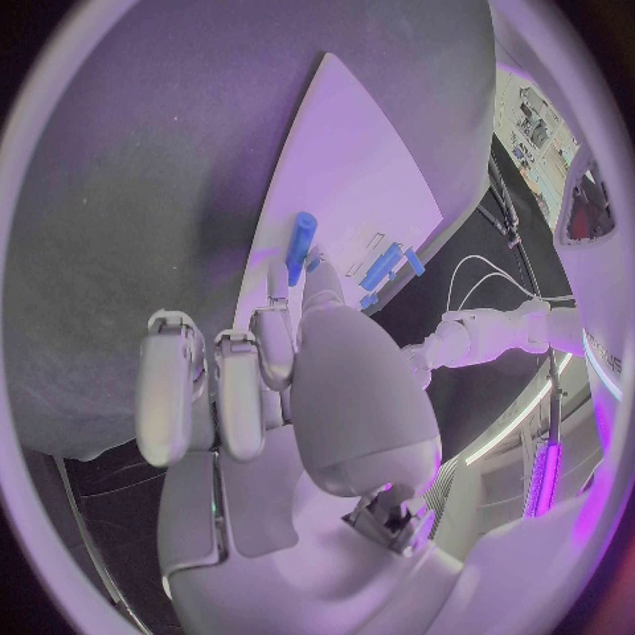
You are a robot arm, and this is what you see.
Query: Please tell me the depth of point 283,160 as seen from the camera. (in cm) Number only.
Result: 7.3
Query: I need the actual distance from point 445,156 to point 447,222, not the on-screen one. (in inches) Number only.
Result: 12.0
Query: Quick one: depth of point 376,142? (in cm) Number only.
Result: 8.7
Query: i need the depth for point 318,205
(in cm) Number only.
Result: 10.8
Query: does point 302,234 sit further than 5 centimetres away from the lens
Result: Yes
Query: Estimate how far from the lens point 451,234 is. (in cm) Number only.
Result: 55.2
